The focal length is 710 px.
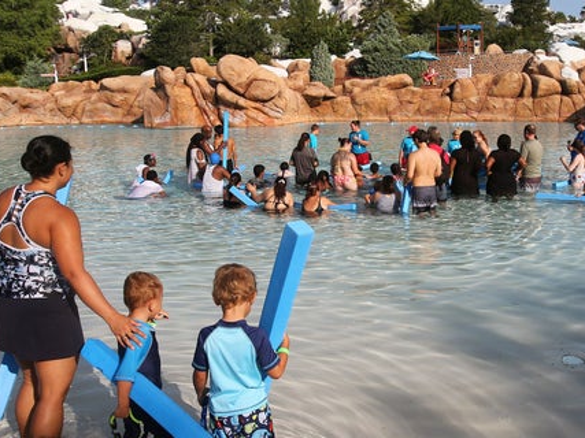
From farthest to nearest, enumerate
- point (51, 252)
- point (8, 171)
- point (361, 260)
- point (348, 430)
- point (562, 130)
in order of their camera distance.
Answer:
1. point (562, 130)
2. point (8, 171)
3. point (361, 260)
4. point (348, 430)
5. point (51, 252)

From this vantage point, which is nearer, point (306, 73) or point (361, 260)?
point (361, 260)

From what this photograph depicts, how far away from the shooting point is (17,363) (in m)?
3.46

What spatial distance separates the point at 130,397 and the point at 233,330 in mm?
549

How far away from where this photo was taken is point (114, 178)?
15135 millimetres

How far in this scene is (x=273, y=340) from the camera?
2800 mm

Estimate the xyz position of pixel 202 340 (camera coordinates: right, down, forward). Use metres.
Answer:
(-0.37, 0.50, 2.92)

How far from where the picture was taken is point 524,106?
3569 centimetres

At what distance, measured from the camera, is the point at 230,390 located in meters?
2.90

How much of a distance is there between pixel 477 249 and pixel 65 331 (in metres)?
5.98

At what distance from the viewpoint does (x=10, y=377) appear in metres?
3.59

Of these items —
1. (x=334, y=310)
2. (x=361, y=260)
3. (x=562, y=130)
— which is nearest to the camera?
(x=334, y=310)

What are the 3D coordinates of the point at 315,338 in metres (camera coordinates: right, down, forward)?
(0.18, 0.91, 5.37)

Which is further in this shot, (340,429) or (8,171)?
(8,171)

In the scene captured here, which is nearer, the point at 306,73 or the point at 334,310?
the point at 334,310

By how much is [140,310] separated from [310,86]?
33.8 metres

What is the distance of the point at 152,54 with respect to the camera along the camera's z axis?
4626 centimetres

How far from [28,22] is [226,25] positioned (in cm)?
1338

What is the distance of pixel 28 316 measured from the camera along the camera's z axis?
305 cm

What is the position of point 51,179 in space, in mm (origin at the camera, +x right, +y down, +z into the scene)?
(-1061, -172, 3140)

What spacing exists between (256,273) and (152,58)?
41.9 metres

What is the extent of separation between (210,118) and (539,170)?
2130cm

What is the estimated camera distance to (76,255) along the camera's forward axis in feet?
9.72
